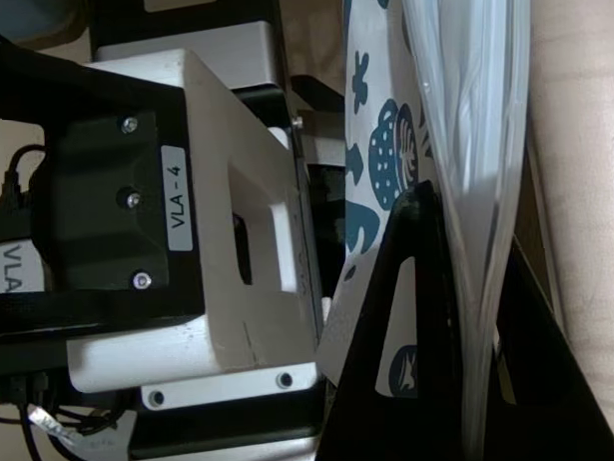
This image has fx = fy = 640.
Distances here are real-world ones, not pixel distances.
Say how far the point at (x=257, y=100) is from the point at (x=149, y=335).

10.9 inches

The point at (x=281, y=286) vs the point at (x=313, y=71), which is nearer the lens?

The point at (x=281, y=286)

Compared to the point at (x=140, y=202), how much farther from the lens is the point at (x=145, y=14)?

10.8 inches

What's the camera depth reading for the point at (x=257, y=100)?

19.4 inches

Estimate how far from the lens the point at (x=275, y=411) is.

18.3 inches

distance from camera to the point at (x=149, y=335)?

9.9 inches

